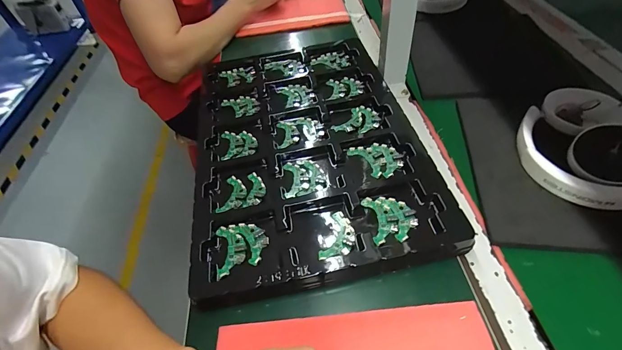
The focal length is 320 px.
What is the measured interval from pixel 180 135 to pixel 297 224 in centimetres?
72.7

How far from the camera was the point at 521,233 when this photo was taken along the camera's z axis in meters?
0.362

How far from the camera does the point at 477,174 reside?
0.423 metres

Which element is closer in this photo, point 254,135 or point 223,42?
point 254,135

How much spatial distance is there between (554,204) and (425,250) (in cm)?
17.3

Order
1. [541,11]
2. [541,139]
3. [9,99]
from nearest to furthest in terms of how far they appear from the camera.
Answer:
1. [541,139]
2. [541,11]
3. [9,99]

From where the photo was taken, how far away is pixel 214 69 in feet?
1.986

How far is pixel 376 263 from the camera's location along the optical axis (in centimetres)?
33.6

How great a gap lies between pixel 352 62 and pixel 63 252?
0.506 m

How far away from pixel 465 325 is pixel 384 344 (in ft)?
0.264

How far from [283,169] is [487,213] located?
26.0cm

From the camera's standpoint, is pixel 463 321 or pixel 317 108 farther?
pixel 317 108

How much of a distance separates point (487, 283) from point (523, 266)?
4.7 centimetres

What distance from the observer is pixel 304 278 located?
0.332 m

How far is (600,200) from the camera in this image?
36.1 centimetres

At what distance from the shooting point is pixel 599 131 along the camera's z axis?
1.304ft

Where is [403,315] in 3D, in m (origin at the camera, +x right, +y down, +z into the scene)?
(0.090, 0.137, 0.314)

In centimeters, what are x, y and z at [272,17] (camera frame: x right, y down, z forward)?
(-9.2, -37.9, 77.8)

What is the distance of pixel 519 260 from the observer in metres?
0.349

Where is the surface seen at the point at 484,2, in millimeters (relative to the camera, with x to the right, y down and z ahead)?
(378, -376, 706)

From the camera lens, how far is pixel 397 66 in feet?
1.754

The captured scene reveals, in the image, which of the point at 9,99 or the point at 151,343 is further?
the point at 9,99

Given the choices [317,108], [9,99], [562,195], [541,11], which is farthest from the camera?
[9,99]
